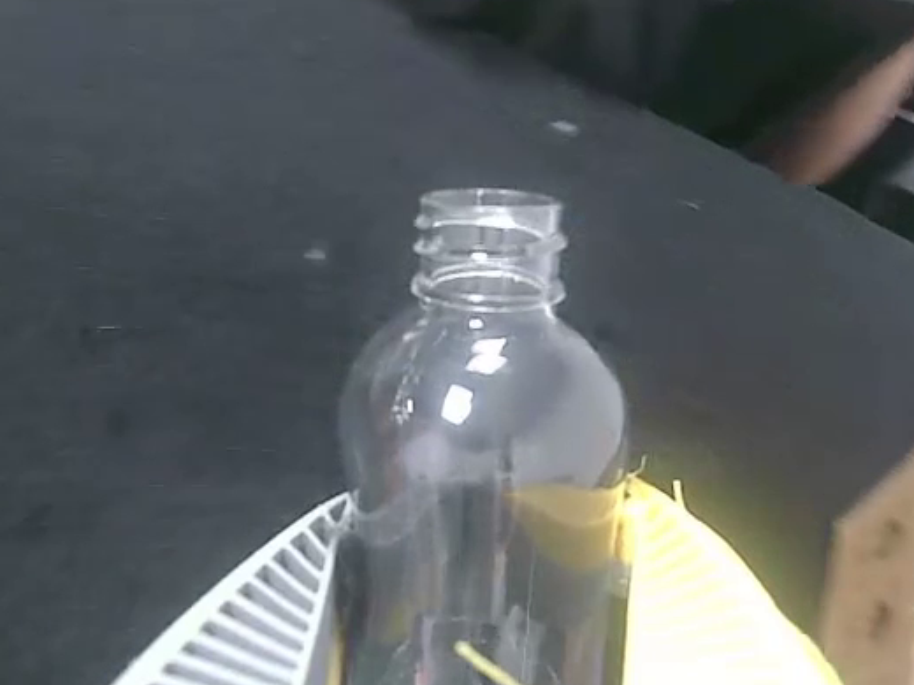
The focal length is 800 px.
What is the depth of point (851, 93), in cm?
52.1
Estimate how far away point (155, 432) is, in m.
0.22
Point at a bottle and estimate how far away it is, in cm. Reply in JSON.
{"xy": [484, 415], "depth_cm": 9.9}
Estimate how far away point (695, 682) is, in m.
0.09
